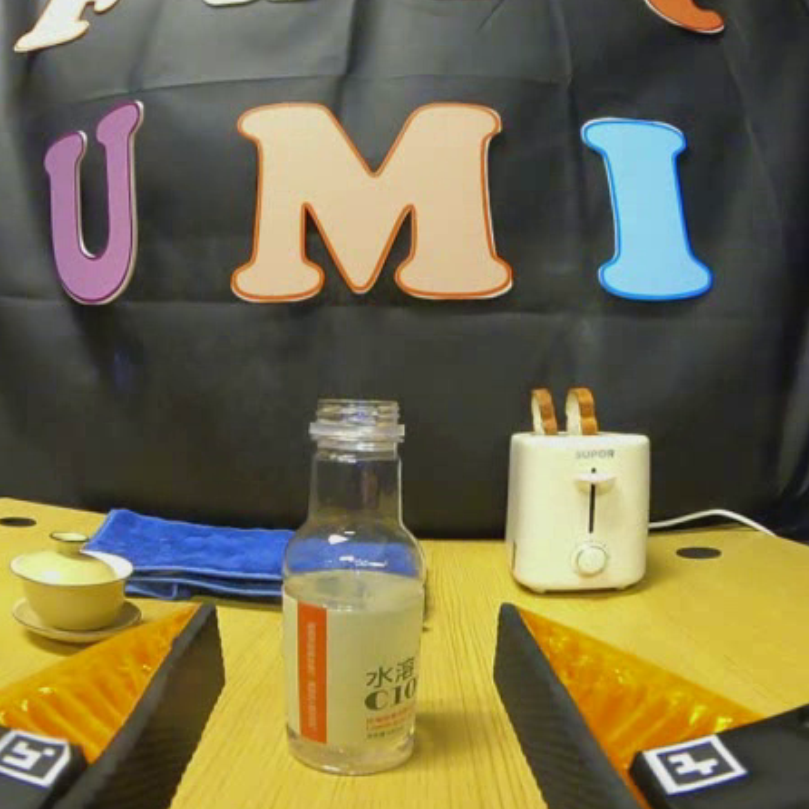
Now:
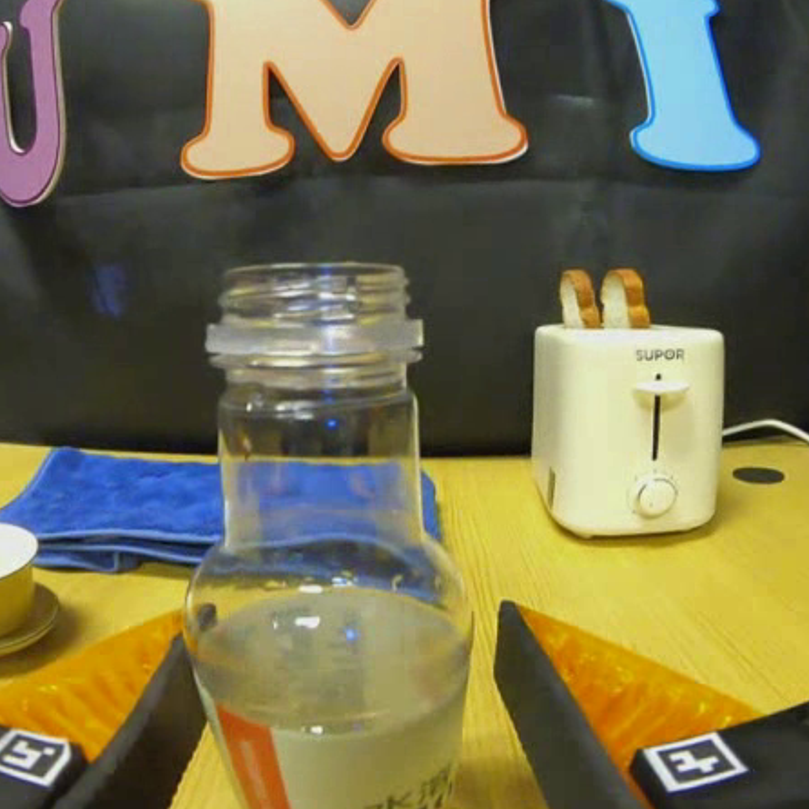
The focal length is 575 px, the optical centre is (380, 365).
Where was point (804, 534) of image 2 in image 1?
[734, 595]
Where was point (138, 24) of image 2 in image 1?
[197, 150]
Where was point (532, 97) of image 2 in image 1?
[518, 237]
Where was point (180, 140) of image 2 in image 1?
[230, 265]
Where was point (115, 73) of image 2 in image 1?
[176, 194]
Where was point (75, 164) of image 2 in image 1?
[140, 276]
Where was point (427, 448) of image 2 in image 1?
[420, 530]
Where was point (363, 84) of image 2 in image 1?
[381, 227]
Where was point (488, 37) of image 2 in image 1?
[485, 185]
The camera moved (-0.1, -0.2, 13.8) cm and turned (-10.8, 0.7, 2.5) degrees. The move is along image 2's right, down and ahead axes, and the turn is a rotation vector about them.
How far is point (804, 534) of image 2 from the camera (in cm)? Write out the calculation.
Match in image 1: (734, 595)
Lens distortion: too large to triangulate
Depth by eye ≈ 33.1 cm
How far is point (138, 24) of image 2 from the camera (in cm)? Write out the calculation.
Match in image 1: (197, 150)
Lens distortion: too large to triangulate
Depth by eye ≈ 54.1 cm
